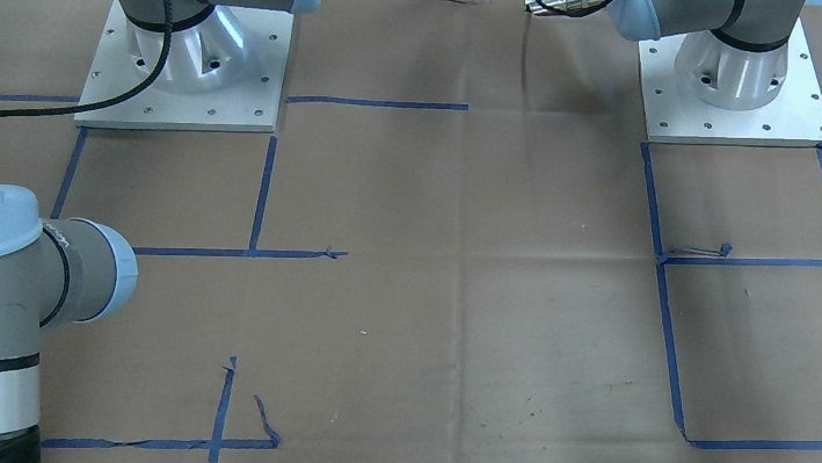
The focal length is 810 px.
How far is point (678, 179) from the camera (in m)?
1.045
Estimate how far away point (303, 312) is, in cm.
92.8
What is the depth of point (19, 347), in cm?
49.2
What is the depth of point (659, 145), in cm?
108.1
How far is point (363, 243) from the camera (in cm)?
97.6
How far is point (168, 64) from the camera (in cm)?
104.3
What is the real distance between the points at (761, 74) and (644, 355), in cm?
43.4
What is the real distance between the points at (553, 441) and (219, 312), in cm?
40.5
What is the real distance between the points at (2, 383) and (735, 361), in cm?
70.5
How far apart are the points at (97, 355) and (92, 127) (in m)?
0.339
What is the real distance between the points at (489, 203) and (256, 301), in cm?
30.4
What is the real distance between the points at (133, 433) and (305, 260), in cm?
26.6
